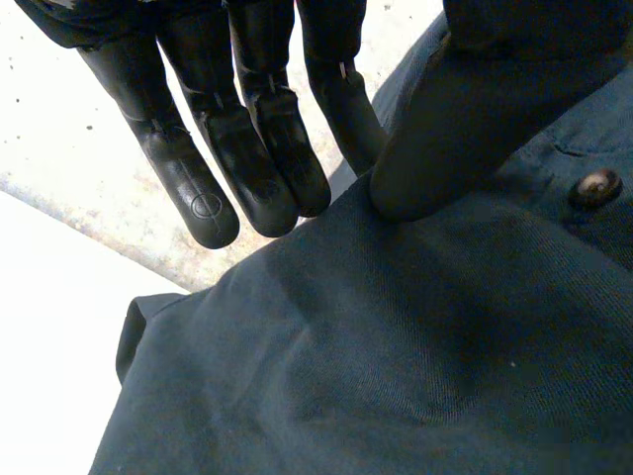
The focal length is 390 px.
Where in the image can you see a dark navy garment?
(397,346)

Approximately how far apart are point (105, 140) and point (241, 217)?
0.192 metres

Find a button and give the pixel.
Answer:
[596, 186]

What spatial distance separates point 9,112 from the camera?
0.472m

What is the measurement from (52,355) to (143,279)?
0.458 ft

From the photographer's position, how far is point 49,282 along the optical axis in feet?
1.482

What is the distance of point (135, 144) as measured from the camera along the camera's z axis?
18.51 inches

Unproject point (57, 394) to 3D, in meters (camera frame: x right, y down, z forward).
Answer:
(-0.305, 0.180, 0.451)

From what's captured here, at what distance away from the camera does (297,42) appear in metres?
0.454

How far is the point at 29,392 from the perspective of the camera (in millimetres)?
451

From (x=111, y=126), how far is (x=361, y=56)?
12.30 inches

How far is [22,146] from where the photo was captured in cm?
47.5

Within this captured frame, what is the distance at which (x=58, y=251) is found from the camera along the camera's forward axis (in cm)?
46.2

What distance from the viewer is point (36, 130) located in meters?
0.473

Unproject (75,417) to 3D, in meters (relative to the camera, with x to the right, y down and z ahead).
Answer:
(-0.284, 0.207, 0.452)

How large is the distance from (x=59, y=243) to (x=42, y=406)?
192 mm
